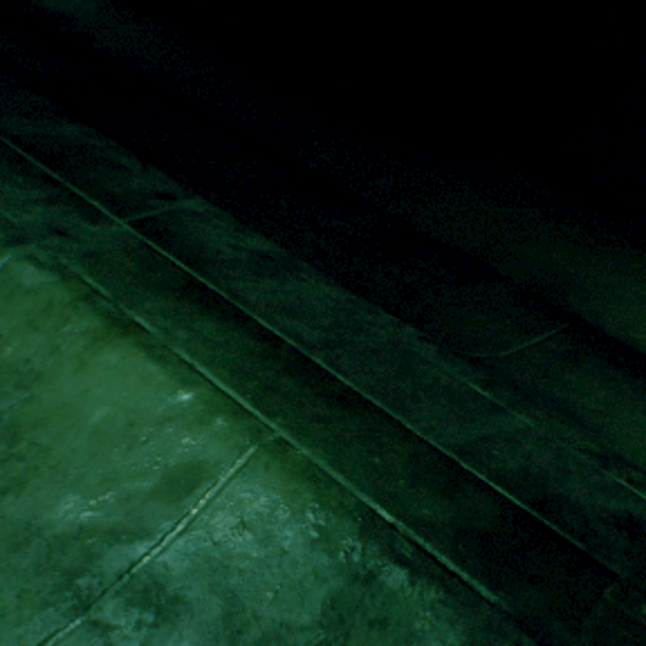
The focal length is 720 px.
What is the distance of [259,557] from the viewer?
5.77 feet

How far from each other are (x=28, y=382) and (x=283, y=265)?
1.00 meters

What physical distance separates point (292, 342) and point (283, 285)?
0.34 metres

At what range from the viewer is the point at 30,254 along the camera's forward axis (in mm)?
2618

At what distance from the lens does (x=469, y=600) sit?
159cm

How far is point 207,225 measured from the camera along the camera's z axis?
2.97m

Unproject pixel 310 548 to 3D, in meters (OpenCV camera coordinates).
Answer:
(-0.03, 0.58, 1.74)

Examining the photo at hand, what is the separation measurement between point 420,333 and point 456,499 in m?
0.80

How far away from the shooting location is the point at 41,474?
6.73 feet

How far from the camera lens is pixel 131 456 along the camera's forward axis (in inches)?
79.9

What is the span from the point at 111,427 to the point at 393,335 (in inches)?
38.5

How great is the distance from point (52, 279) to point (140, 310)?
34 centimetres

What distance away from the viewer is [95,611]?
1.75m

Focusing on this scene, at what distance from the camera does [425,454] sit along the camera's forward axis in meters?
2.00

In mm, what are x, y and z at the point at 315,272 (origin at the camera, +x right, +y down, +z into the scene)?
(-25, -159, 2770)

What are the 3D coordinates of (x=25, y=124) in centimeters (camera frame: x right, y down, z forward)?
(-134, -85, 354)

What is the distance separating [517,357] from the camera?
298 centimetres

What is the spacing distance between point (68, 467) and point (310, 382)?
75 centimetres
